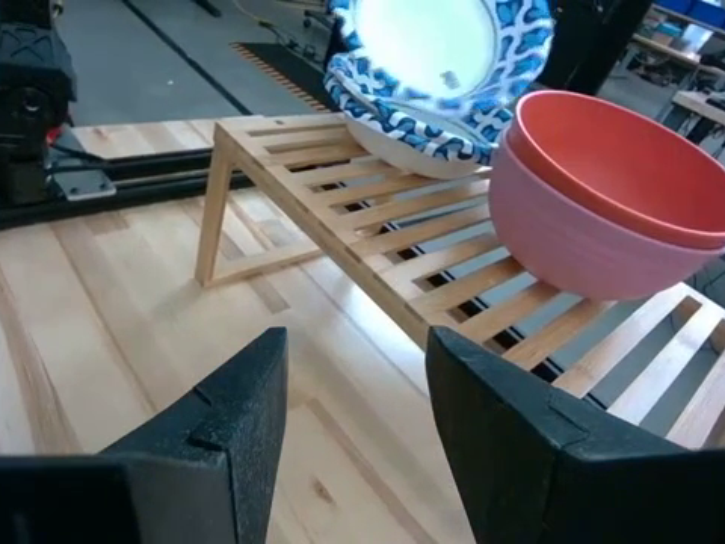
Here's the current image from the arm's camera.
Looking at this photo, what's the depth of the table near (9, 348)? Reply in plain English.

Roughly 36.0 cm.

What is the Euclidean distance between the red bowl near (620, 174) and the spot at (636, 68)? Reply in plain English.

Best guess: 610.7 cm.

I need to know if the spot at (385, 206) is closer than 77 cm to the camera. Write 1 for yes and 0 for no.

1

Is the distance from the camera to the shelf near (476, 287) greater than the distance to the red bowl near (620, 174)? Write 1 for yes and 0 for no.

0

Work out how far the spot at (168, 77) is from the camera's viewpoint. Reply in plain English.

Maybe 284.3 cm.

